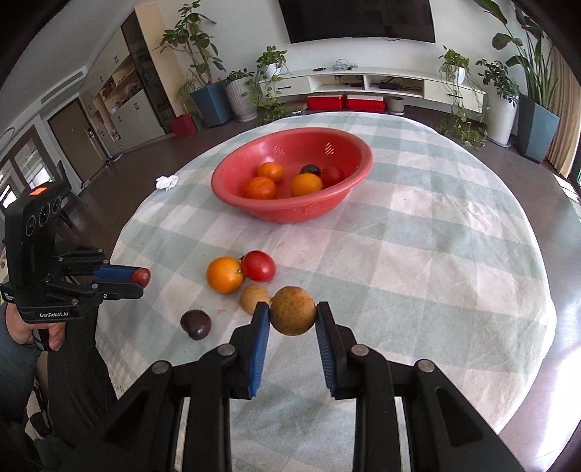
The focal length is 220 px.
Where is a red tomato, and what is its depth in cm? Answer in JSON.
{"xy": [257, 264], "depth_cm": 20.0}
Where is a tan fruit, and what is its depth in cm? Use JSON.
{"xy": [293, 312], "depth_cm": 11.0}
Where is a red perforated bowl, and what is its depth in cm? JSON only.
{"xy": [297, 148], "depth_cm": 31.8}
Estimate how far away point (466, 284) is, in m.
0.161
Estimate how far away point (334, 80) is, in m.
1.665
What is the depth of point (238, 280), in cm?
20.5
